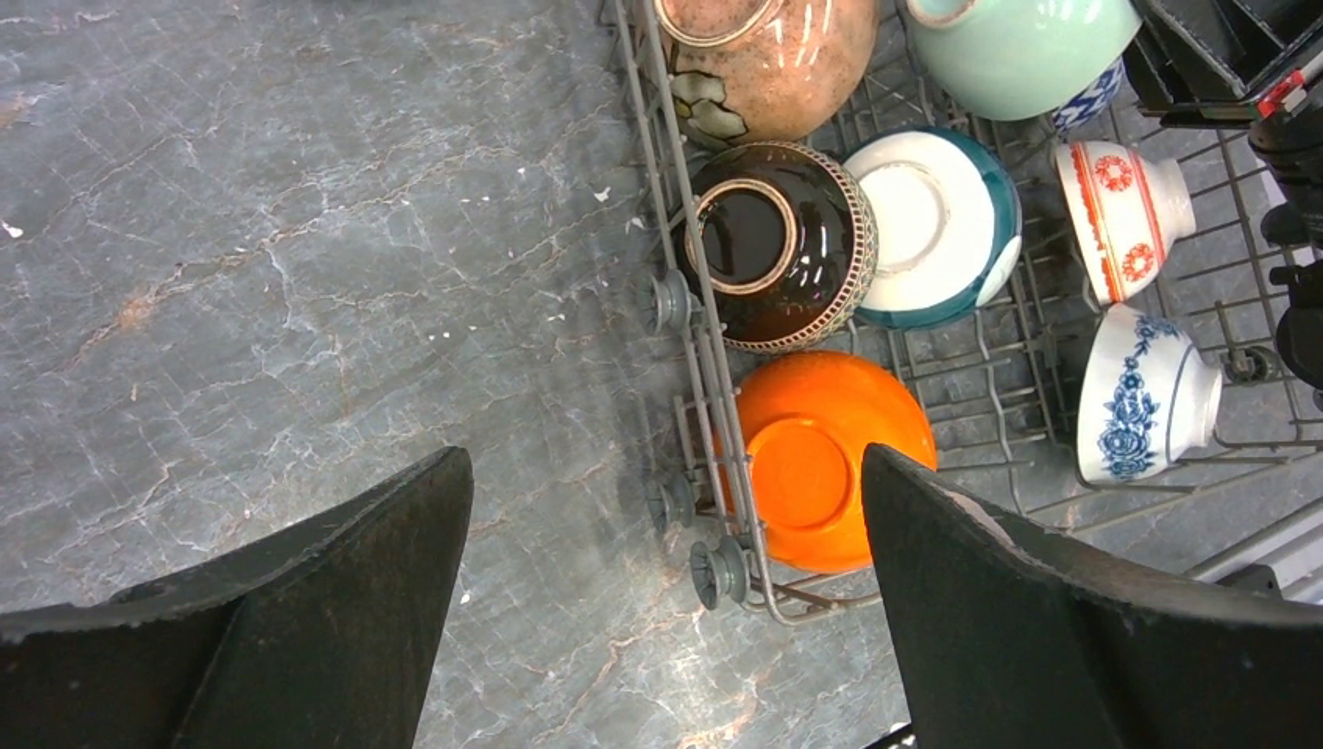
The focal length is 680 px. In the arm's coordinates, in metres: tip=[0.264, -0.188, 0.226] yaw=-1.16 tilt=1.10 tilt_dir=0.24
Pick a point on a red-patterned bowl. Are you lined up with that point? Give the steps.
Red-patterned bowl: pixel (1124, 211)
Spot straight below the gripper: (534, 486)
Gap right in the image ≈ 0.326 m
Gap up in the image ≈ 0.158 m
Image right, in the arm's axes = (cos(yaw), sin(yaw)) = (cos(-1.16), sin(-1.16)) = (0.399, -0.917)
Image up, in the arm's axes = (-sin(yaw), cos(yaw)) = (0.917, 0.399)
Move = gap right · image right + gap up · image up = 0.326 · (0.399, -0.917) + 0.158 · (0.917, 0.399) = (0.275, -0.236) m
Target = tip + move = (0.264, -0.188) + (0.275, -0.236) = (0.539, -0.424) m
Distance to move = √(0.275² + (-0.236)²) = 0.362 m
Lined up (within 0.02 m)? 0.362 ≥ 0.02, so no
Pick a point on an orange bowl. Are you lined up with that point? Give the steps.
Orange bowl: pixel (812, 468)
Spot straight below the gripper: (534, 486)
Gap right in the image ≈ 0.113 m
Gap up in the image ≈ 0.006 m
Image right, in the arm's axes = (cos(yaw), sin(yaw)) = (cos(-1.16), sin(-1.16)) = (0.399, -0.917)
Image up, in the arm's axes = (-sin(yaw), cos(yaw)) = (0.917, 0.399)
Move = gap right · image right + gap up · image up = 0.113 · (0.399, -0.917) + 0.006 · (0.917, 0.399) = (0.051, -0.101) m
Target = tip + move = (0.264, -0.188) + (0.051, -0.101) = (0.315, -0.289) m
Distance to move = √(0.051² + (-0.101)²) = 0.113 m
Lined up (within 0.02 m)? 0.113 ≥ 0.02, so no
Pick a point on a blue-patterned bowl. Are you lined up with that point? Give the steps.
Blue-patterned bowl: pixel (1147, 398)
Spot straight below the gripper: (534, 486)
Gap right in the image ≈ 0.336 m
Gap up in the image ≈ 0.048 m
Image right, in the arm's axes = (cos(yaw), sin(yaw)) = (cos(-1.16), sin(-1.16)) = (0.399, -0.917)
Image up, in the arm's axes = (-sin(yaw), cos(yaw)) = (0.917, 0.399)
Move = gap right · image right + gap up · image up = 0.336 · (0.399, -0.917) + 0.048 · (0.917, 0.399) = (0.178, -0.289) m
Target = tip + move = (0.264, -0.188) + (0.178, -0.289) = (0.442, -0.477) m
Distance to move = √(0.178² + (-0.289)²) = 0.339 m
Lined up (within 0.02 m)? 0.339 ≥ 0.02, so no
